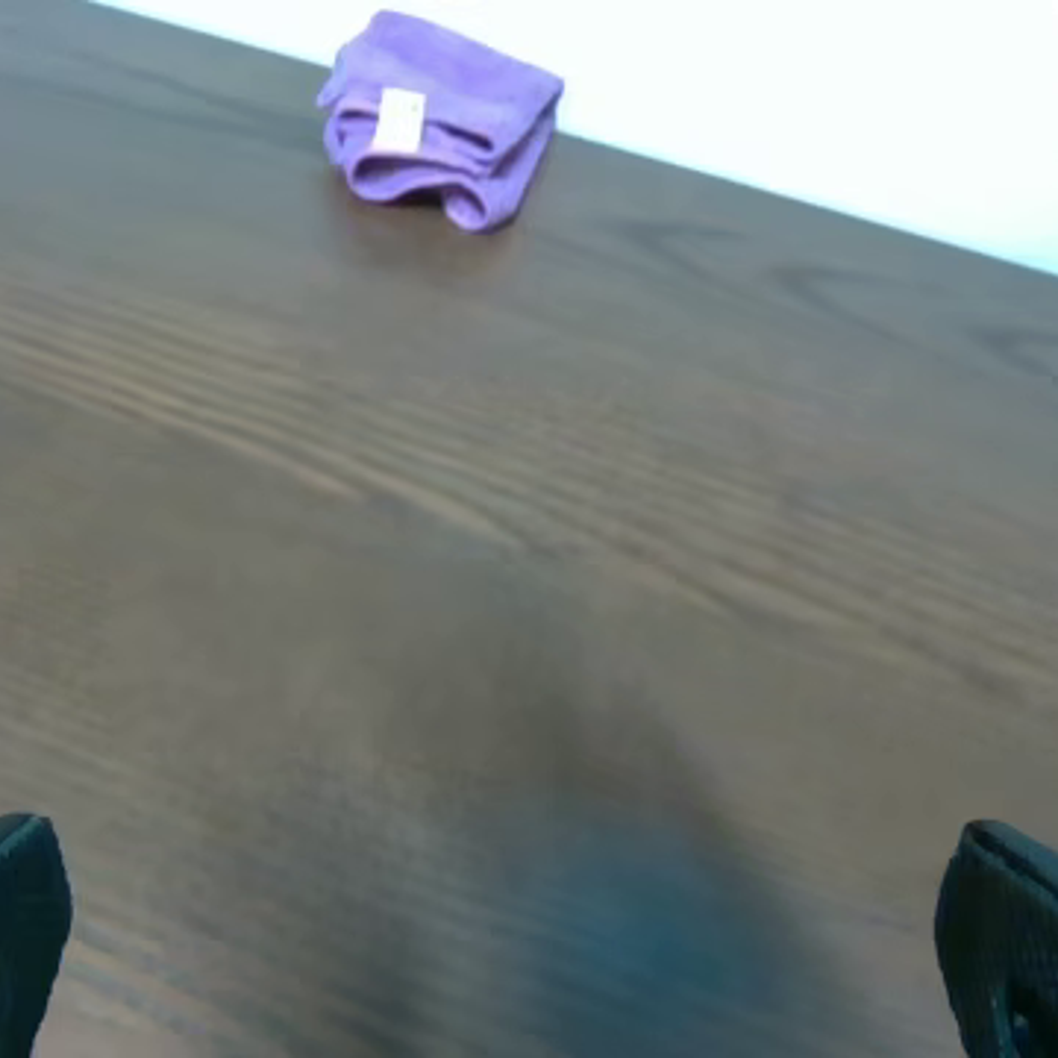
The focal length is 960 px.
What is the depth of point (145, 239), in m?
0.431
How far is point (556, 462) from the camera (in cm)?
37.7
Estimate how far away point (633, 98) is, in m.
0.580
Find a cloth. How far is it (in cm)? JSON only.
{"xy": [492, 98], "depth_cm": 50.9}
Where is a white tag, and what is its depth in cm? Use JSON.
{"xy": [401, 113], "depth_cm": 46.1}
